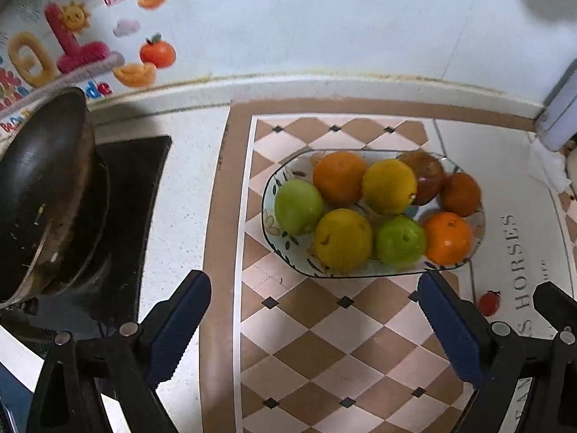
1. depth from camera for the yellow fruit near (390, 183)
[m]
Roughly 0.250 meters.
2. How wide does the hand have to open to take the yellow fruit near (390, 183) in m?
Roughly 0.055 meters.
